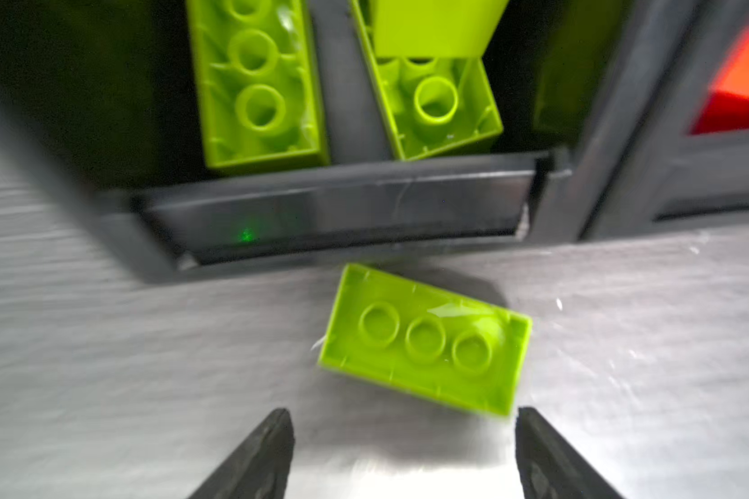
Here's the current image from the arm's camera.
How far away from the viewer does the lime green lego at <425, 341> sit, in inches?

around 3.9 in

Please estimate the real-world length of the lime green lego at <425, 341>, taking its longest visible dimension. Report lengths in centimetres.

around 6.3 cm

